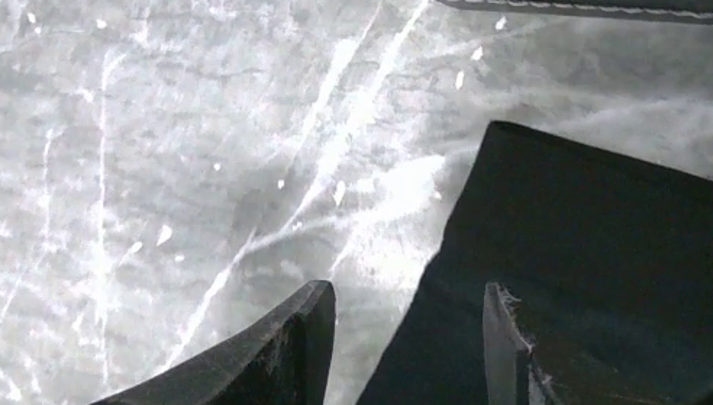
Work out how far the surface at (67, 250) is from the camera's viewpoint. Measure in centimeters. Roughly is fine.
Roughly 24 cm.
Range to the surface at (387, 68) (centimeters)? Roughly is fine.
The surface at (387, 68) sits about 19 cm away.
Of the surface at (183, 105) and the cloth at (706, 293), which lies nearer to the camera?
The cloth at (706, 293) sits closer.
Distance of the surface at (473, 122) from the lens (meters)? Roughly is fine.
About 0.18 m from the camera.
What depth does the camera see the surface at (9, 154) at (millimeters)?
About 242 mm from the camera.
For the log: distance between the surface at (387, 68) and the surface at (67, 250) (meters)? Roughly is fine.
Somewhere around 0.14 m.
